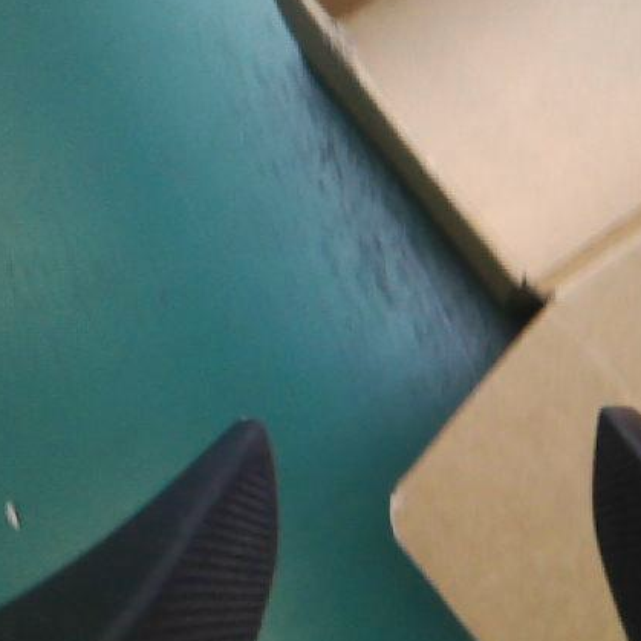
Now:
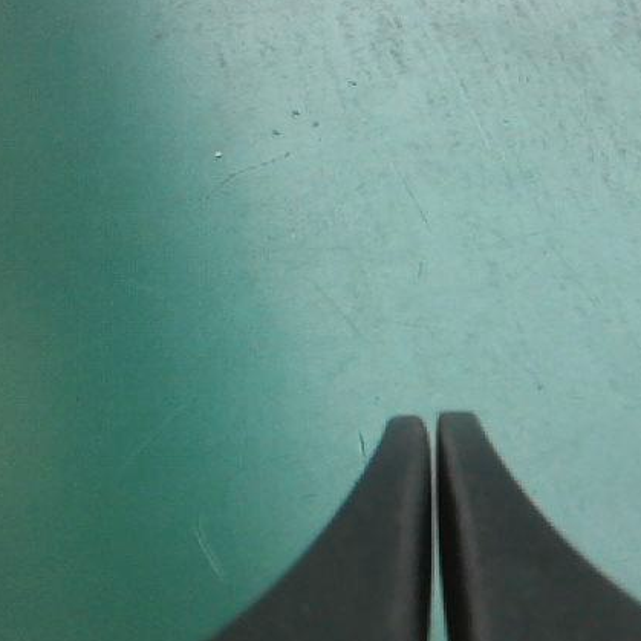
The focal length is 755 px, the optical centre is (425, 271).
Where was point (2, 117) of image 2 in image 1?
[57, 417]
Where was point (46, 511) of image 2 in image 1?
out of view
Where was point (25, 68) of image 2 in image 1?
[58, 357]
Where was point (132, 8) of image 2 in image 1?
[130, 265]
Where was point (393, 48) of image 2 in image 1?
[377, 273]
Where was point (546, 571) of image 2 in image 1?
on the gripper
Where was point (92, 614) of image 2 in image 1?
out of view
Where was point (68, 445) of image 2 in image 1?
out of view
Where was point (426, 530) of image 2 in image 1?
on the gripper
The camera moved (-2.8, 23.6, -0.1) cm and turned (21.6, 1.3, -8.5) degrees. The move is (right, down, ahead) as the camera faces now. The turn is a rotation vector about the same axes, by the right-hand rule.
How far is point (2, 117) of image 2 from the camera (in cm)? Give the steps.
Same point in image 1: (57, 417)
Lens distortion: small
Without the rotation = (57, 417) rotated by (-21.6, -1.3, 8.5) degrees = (-65, 683)
Shift in y = 683 − 117 = 566 px
Pixels from centre = 683 − 271 = 412 px
Depth = (focal length × move down − pixels from centre × move ahead) / shift = (755 × 23.6 − 412 × (-0.1)) / 566 = (17818 − (-41.2)) / 566 = 17859.2 / 566 = 31.6 cm
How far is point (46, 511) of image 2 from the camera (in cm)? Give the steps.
Same point in image 1: out of view, so can't triangulate
Depth by eye ≈ 23.3 cm
